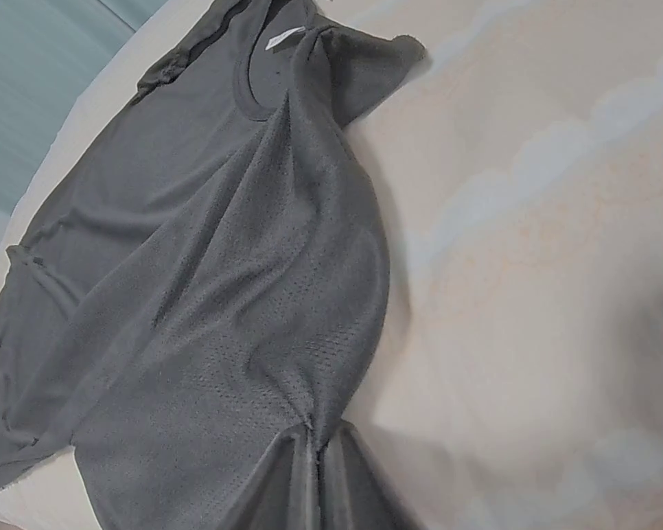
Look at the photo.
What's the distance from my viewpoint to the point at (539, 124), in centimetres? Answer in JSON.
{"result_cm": 9.8}
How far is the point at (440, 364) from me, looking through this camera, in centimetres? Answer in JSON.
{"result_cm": 9.0}
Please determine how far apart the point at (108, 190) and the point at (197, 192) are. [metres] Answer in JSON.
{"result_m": 0.169}
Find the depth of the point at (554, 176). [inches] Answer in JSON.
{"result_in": 3.5}
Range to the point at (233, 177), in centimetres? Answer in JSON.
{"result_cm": 15.5}
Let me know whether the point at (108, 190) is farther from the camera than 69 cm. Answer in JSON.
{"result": false}
